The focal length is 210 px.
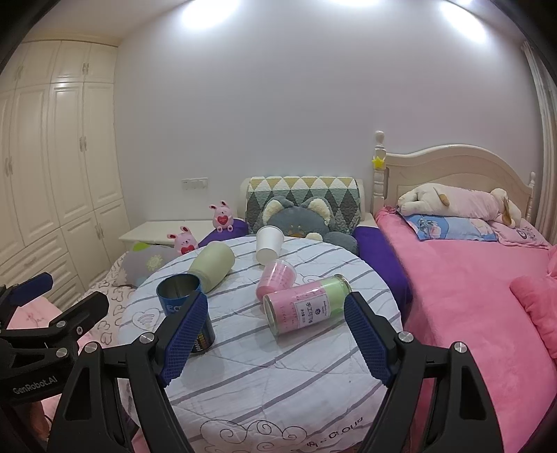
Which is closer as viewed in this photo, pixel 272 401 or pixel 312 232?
pixel 272 401

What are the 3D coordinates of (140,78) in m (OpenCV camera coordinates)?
(-1.188, -1.415, 1.196)

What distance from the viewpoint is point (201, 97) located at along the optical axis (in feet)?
3.985

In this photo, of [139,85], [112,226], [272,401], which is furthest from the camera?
[112,226]

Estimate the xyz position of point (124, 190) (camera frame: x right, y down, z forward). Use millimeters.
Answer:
(-1495, -480, 1709)

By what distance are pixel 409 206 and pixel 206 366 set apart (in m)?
1.184

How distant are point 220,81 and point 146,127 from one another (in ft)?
2.509

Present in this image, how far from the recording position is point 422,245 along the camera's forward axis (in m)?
0.815

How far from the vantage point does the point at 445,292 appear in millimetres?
529

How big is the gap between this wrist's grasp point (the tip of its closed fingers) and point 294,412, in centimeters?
17.7

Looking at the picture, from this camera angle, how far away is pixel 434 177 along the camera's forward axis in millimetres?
1080

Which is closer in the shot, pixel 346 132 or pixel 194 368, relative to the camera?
pixel 194 368

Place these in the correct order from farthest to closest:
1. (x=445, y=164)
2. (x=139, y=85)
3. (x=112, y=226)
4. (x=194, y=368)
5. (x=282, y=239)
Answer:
(x=112, y=226)
(x=139, y=85)
(x=445, y=164)
(x=282, y=239)
(x=194, y=368)

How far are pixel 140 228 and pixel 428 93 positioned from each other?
244.7 centimetres

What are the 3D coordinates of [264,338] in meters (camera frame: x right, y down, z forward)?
(-0.017, 0.154, 0.307)

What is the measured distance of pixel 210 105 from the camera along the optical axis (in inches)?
48.43

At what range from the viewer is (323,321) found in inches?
12.94

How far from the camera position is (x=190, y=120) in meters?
1.304

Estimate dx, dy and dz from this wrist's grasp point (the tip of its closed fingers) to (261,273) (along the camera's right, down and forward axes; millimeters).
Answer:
(-32, 40, 352)

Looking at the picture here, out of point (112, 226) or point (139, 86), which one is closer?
point (139, 86)

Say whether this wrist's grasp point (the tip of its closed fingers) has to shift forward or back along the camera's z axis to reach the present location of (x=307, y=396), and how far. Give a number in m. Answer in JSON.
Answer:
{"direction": "forward", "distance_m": 0.079}

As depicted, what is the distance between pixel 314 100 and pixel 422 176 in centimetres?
83.2

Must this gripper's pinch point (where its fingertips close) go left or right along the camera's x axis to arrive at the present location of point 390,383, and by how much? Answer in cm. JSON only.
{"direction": "right", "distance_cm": 4.2}

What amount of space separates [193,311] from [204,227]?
1486 millimetres

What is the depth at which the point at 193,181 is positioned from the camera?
4.961ft

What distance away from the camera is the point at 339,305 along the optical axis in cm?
31.1

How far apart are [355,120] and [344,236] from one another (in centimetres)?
72.5
